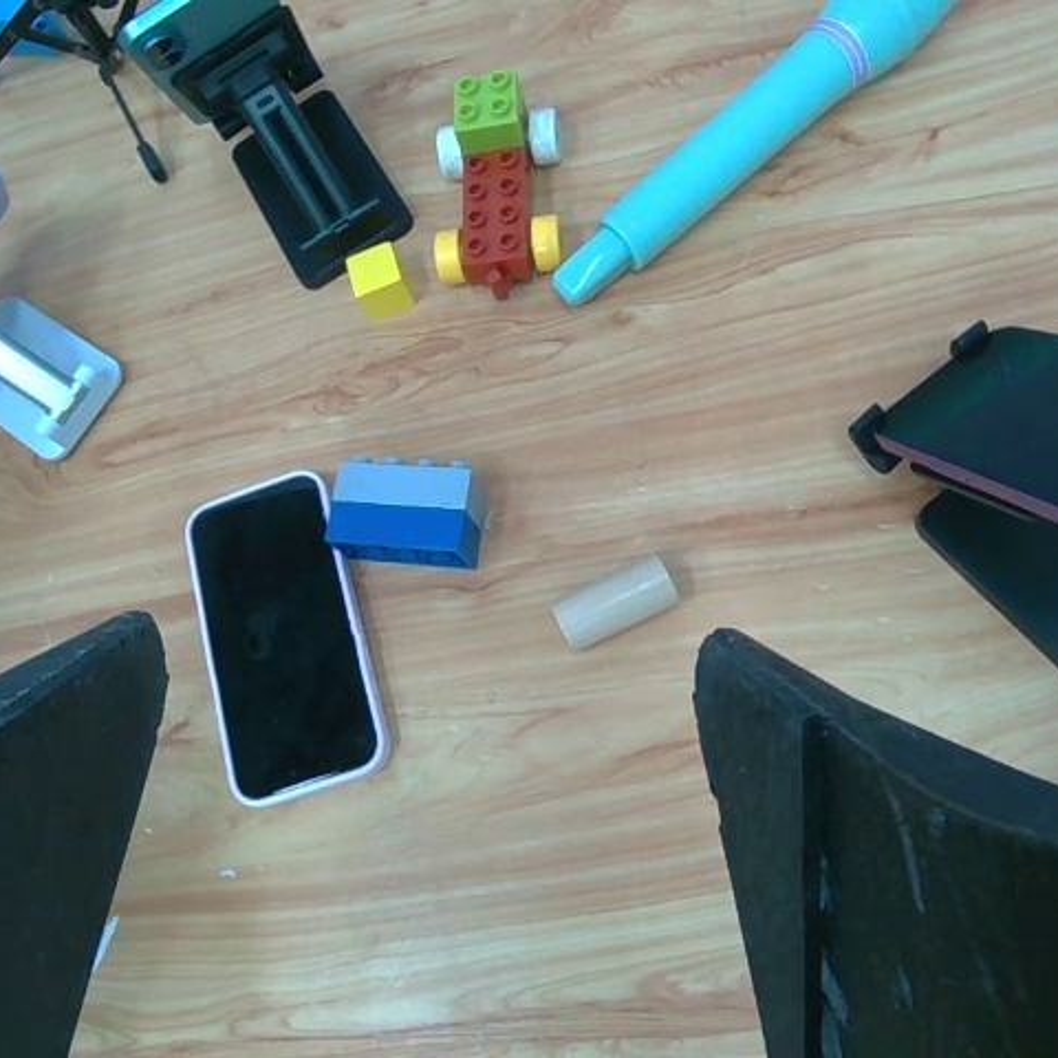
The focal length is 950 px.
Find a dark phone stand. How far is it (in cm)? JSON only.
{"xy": [325, 197], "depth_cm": 48.7}
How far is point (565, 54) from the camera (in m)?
0.517
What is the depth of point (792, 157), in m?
0.462
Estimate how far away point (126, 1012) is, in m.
0.417
